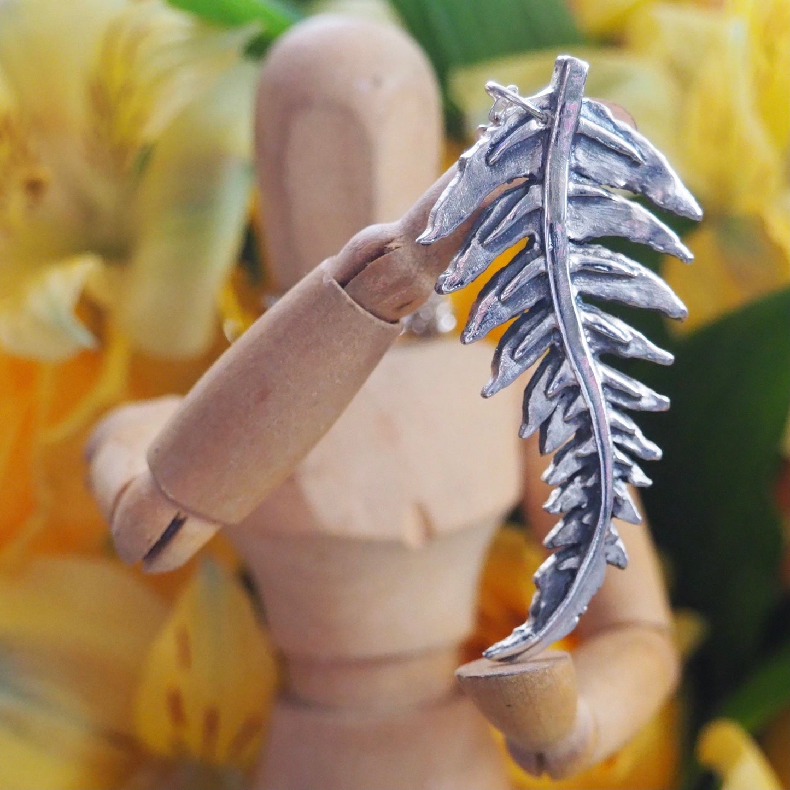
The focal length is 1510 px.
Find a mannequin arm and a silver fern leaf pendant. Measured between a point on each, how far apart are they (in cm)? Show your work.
Mannequin arm: at (262, 397), depth ≈ 13.3 cm
Silver fern leaf pendant: at (560, 317), depth ≈ 13.0 cm
Offset in the image plane ≈ 2.7 cm
Depth offset = 13.3 - 13.0 = 0.3 cm
Straight-line distance = √(offset in the image plane² + depth offset²) = √(2.7² + 0.3²) = 2.7 cm
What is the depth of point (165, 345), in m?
0.198
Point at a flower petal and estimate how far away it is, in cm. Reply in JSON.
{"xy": [189, 222], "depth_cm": 19.4}
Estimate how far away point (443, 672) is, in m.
0.170
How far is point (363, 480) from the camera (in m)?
0.159
